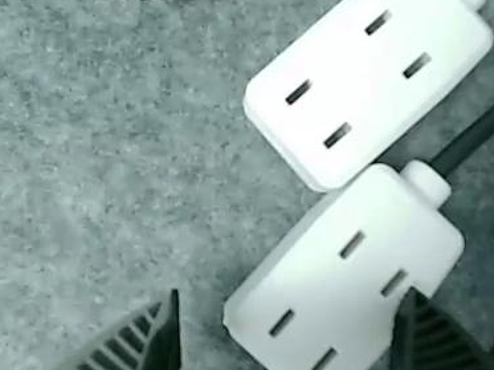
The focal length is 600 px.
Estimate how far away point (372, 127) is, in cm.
12.5
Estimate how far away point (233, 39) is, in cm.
13.3
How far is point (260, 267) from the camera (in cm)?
13.2
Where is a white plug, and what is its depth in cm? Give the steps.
Pixel: (356, 80)
Edges: (331, 11), (422, 116)
Apparent size = sqrt((422 - 331)^2 + (116 - 11)^2) = 139 px
Actual size: about 2.9 cm
Distance = focal length * actual size / apparent size = 600 * 2.9 / 139 = 12.5 cm
